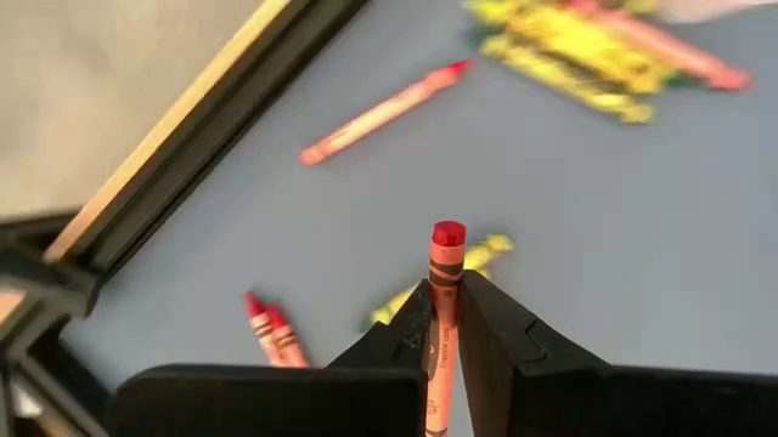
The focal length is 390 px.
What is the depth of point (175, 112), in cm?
18.8
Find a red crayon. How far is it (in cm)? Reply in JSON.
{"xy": [285, 338], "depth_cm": 21.0}
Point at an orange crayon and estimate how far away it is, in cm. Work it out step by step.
Position in the image: (441, 78)
Endpoints: (302, 160), (471, 60)
Size in the image = √((471 − 302)² + (160 − 60)²) = 196 px
Actual size ≈ 9.5 cm
Distance = focal length × actual size / size in the image = 390 × 9.5 / 196 = 18.9 cm
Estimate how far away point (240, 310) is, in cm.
21.5
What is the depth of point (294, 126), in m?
0.20
